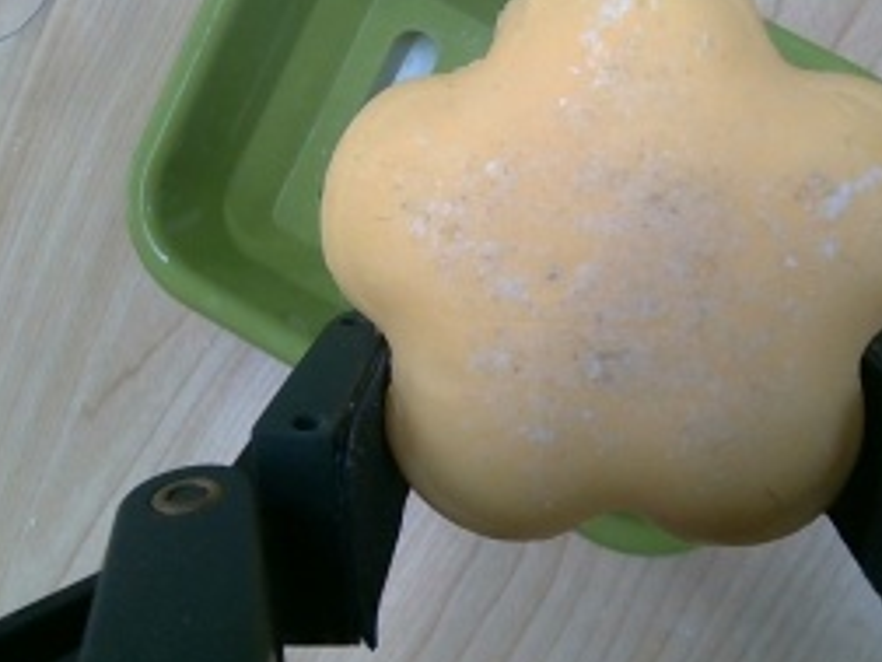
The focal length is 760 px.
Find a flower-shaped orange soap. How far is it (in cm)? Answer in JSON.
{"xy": [638, 211], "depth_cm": 7.0}
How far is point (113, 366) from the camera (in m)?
0.180
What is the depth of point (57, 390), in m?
0.183
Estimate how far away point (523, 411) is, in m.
0.075
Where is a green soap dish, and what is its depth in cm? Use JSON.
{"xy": [344, 5], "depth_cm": 14.6}
